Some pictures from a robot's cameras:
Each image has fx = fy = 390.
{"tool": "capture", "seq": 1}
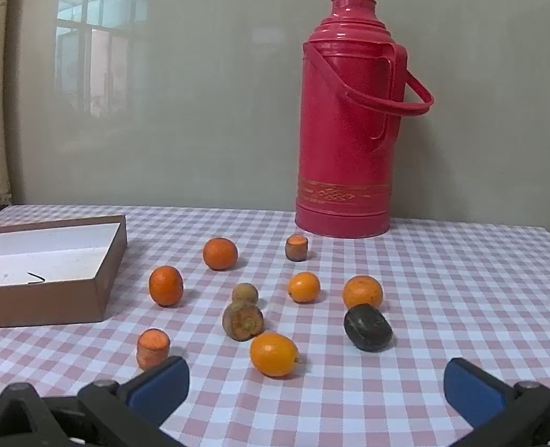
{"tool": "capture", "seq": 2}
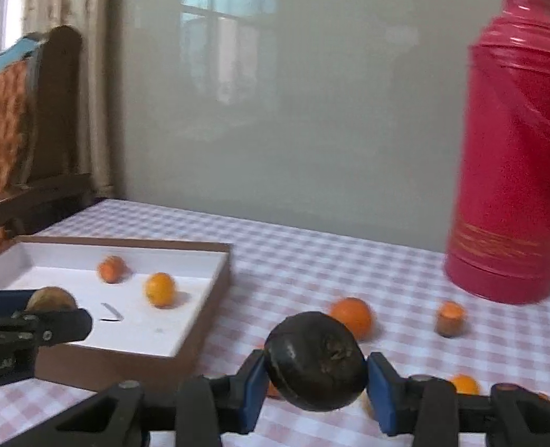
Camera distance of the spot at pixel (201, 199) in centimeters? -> 75.6
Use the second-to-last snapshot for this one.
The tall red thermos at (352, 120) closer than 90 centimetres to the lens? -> Yes.
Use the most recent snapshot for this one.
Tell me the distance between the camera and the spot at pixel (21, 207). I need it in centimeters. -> 63.8
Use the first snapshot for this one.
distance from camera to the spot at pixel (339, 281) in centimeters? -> 44.0
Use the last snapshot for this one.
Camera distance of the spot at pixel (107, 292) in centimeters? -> 42.6
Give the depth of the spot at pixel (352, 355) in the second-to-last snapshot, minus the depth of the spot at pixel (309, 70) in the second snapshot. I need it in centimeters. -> -28.1
